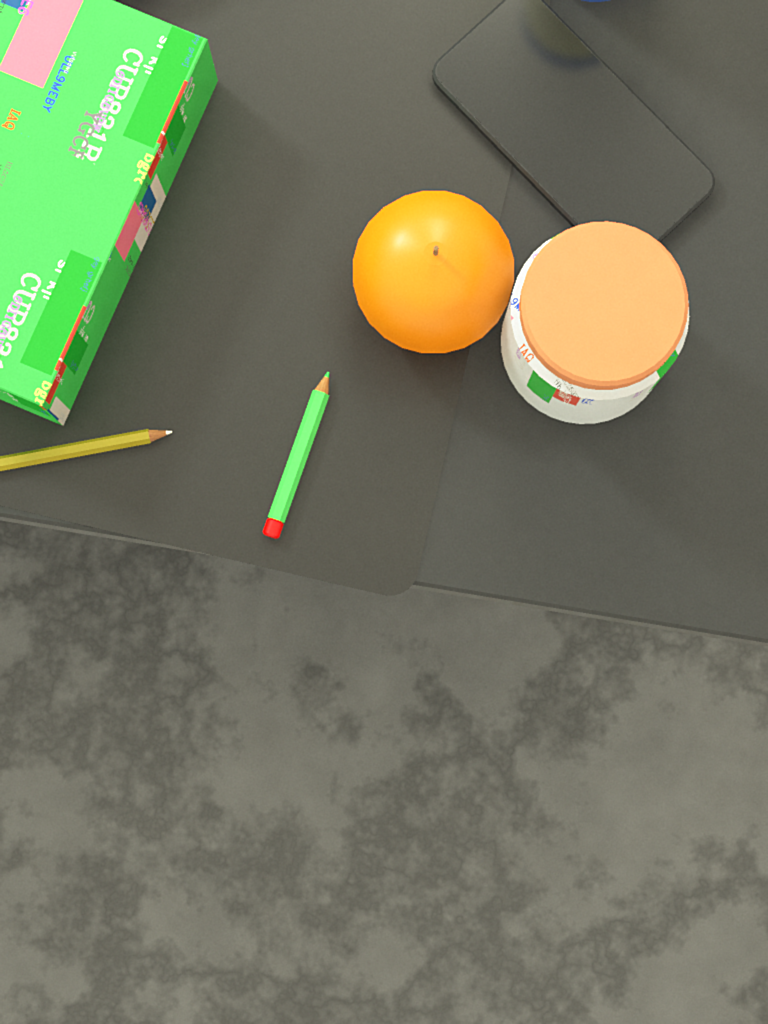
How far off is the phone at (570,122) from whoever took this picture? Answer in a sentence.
From the viewpoint of this photo, the phone at (570,122) is 37.4 in away.

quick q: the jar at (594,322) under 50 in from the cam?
Yes.

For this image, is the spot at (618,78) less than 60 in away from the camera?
Yes.

